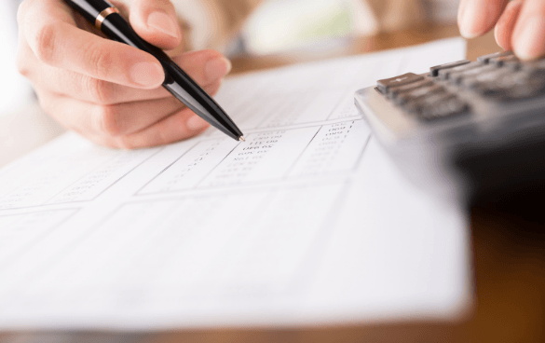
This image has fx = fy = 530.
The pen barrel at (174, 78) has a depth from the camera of 18.6 centimetres.
